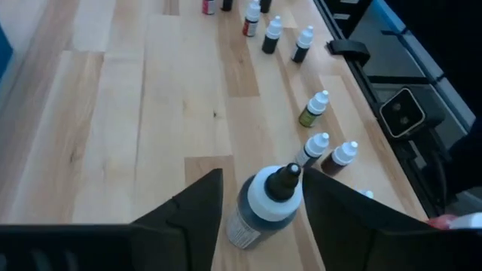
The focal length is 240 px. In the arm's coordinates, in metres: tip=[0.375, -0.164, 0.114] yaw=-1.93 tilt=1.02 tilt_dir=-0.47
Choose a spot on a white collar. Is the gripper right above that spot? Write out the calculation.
White collar: pixel (263, 214)
Spot straight below the gripper: (255, 198)
Offset right in the image ≈ 0.005 m
Offset up in the image ≈ -0.007 m
Image right, in the arm's axes = (cos(yaw), sin(yaw)) = (cos(-1.93), sin(-1.93)) = (-0.352, -0.936)
Image up, in the arm's axes = (-sin(yaw), cos(yaw)) = (0.936, -0.352)
Move = offset right × image right + offset up × image up = 0.005 × (-0.352, -0.936) + (-0.007) × (0.936, -0.352) = (-0.008, -0.002) m
New position = tip + move = (0.375, -0.164) + (-0.008, -0.002) = (0.367, -0.166) m
Length of the move = √((-0.008)² + (-0.002)²) = 0.008 m
Lined up (within 0.02 m)? 0.008 < 0.02, so yes
